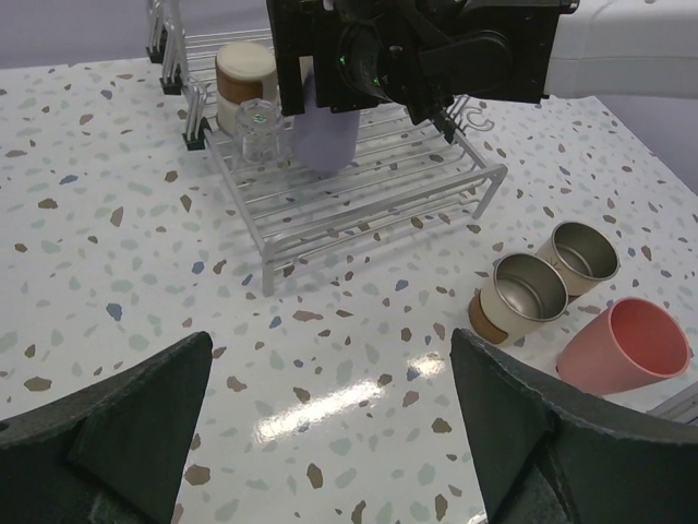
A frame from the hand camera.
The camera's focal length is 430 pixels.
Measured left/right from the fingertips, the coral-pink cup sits 29.0 centimeters right.
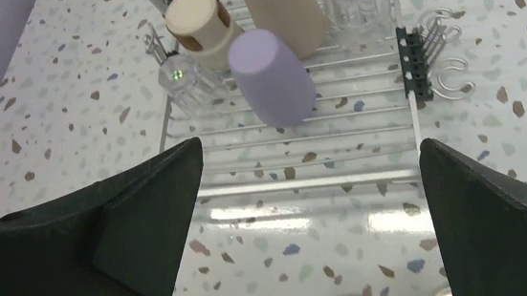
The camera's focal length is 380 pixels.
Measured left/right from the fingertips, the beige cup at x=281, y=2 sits 3.2 centimeters left.
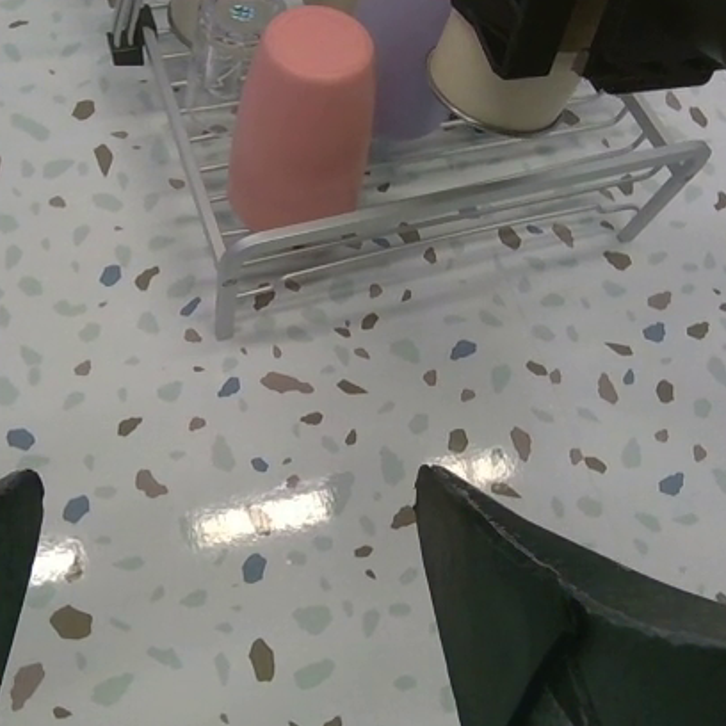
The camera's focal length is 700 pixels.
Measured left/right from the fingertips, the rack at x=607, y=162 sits 19.7 centimeters right.
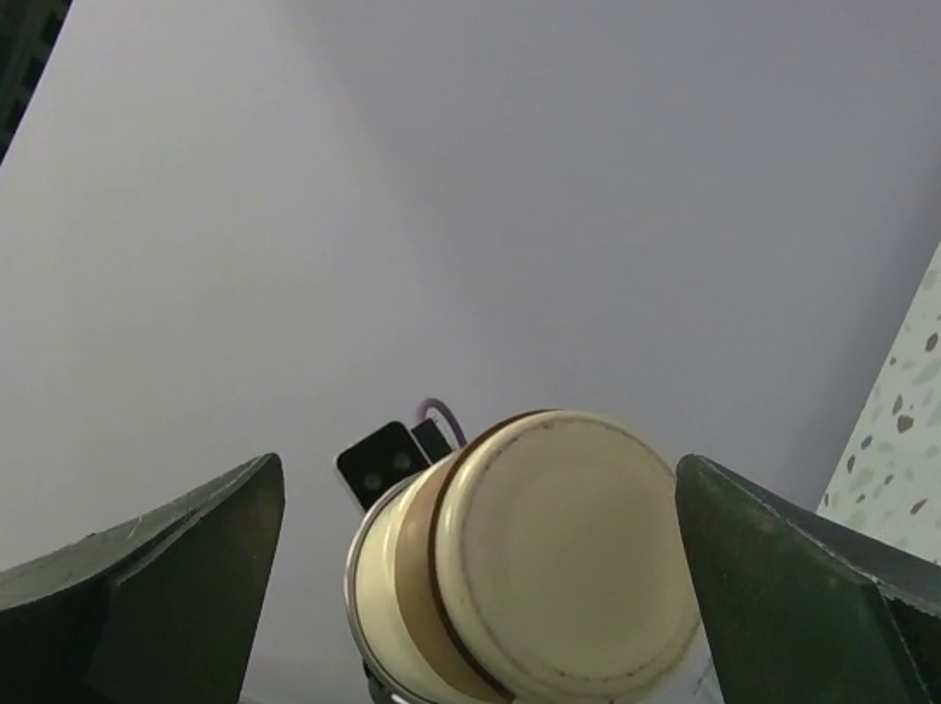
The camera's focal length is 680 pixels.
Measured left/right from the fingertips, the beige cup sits 0.8 centimeters right.
